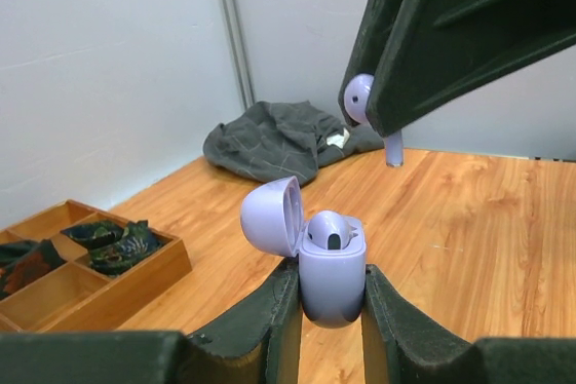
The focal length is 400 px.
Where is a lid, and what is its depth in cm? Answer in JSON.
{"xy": [272, 208], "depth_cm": 11.3}
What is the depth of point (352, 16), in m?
0.774
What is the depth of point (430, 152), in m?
0.744
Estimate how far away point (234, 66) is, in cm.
92.4
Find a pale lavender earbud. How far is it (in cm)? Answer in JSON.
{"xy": [330, 229], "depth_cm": 11.6}
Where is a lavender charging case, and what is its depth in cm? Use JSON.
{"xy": [332, 273], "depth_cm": 11.1}
